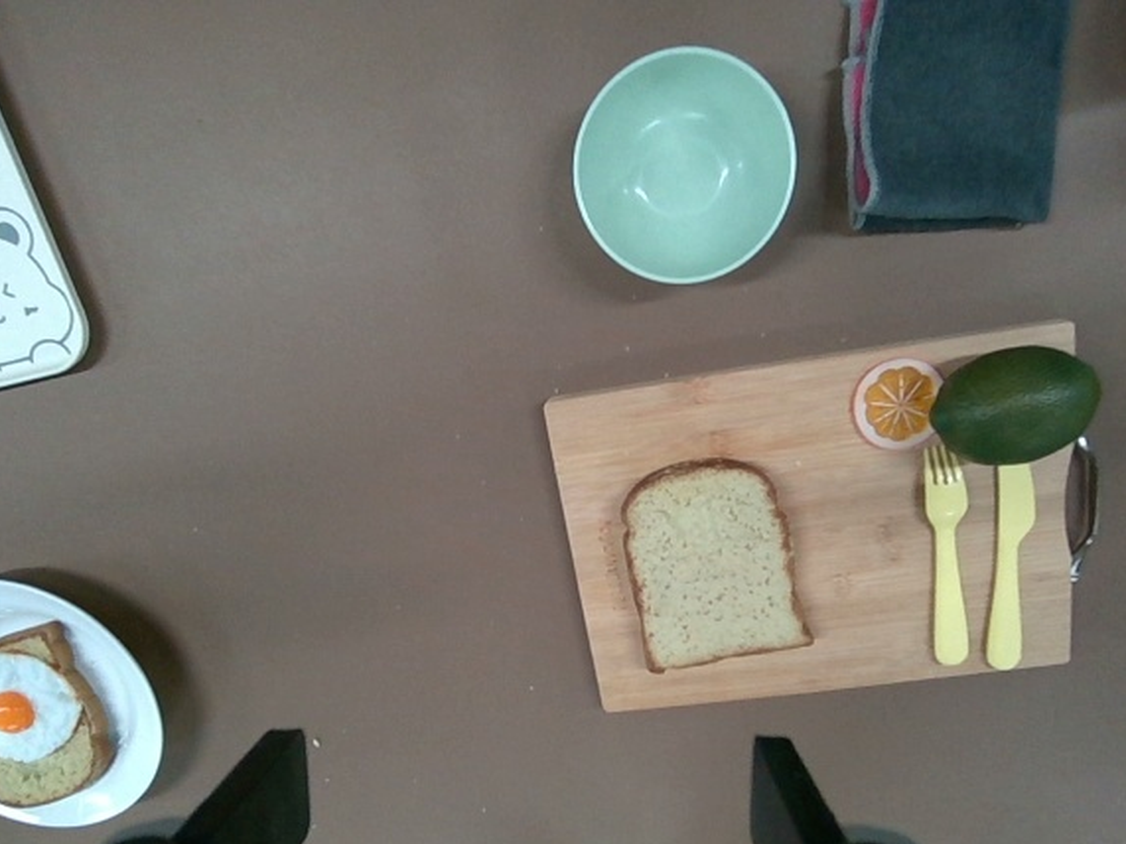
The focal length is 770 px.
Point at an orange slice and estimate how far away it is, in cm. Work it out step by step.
Position in the image: (894, 395)
Opposite edges: (886, 448), (903, 357)
Span in the image = sqrt((903 - 886)^2 + (448 - 357)^2) = 93 px
True span: about 5.8 cm
Depth = focal length * true span / span in the image = 770 * 5.8 / 93 = 48.0 cm
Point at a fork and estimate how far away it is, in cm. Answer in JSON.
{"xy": [943, 474], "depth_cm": 48.1}
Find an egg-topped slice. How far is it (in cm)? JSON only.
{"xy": [18, 708], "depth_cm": 57.9}
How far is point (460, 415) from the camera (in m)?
0.518
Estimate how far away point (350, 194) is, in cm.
48.1
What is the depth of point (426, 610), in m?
0.566
